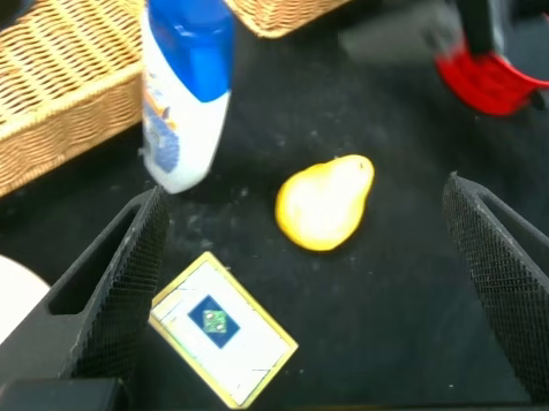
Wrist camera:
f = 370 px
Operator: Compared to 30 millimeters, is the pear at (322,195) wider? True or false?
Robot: True.
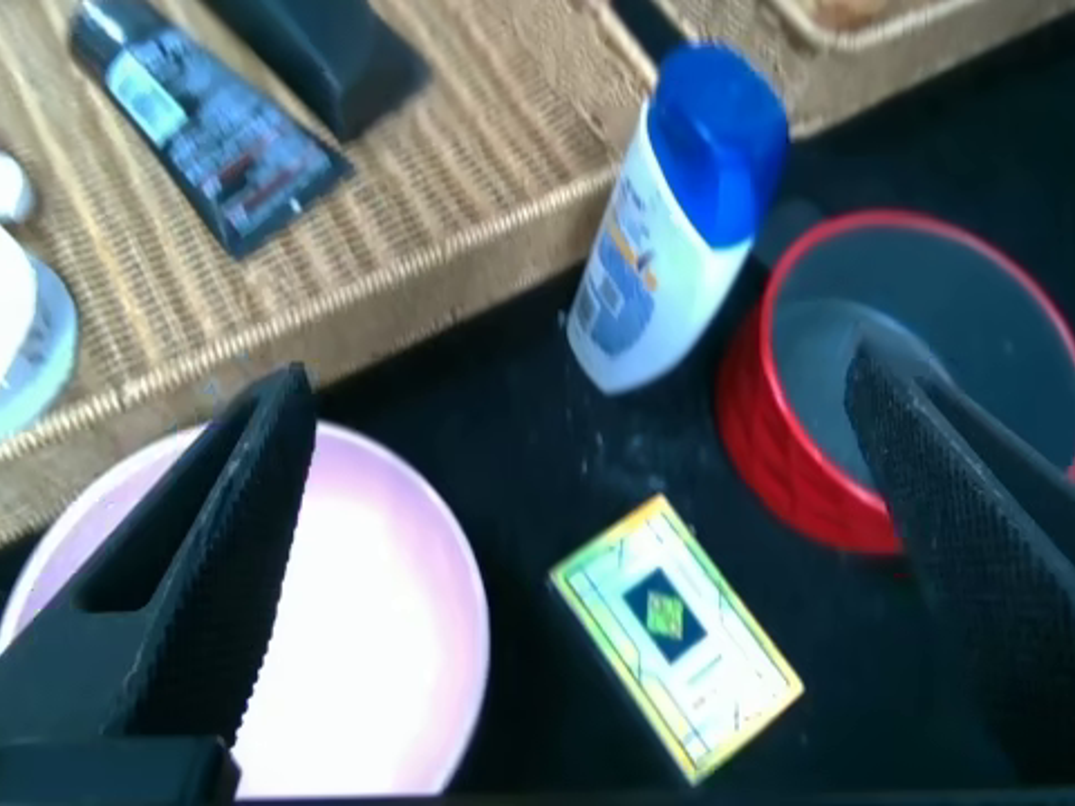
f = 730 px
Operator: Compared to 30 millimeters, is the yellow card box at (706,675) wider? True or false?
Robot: True.
